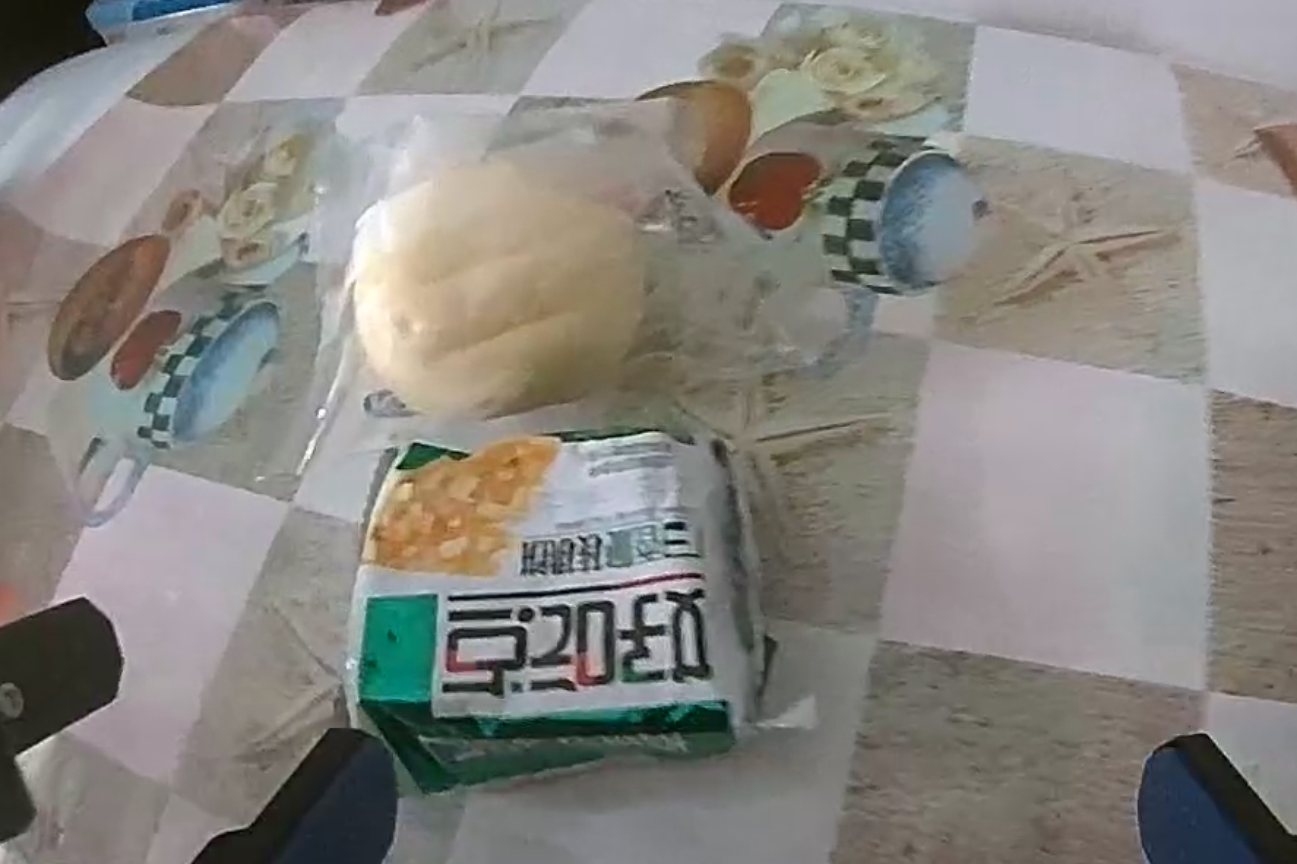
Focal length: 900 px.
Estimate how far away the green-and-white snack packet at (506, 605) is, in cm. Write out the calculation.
Physical size: about 6.6 cm
Edges: (352, 628), (758, 570)
Apparent size = sqrt((758 - 352)^2 + (628 - 570)^2) = 410 px
Distance from the camera = focal length * physical size / apparent size = 900 * 6.6 / 410 = 14.5 cm
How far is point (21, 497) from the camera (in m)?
0.181
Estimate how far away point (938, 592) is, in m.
0.159
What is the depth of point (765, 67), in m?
0.234
